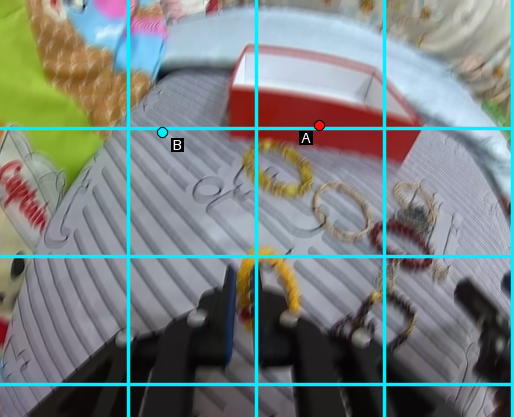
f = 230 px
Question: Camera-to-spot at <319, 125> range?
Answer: 23.5 cm

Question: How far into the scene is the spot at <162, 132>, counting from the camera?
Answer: 25.4 cm

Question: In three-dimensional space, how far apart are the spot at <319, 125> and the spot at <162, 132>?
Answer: 18.1 cm

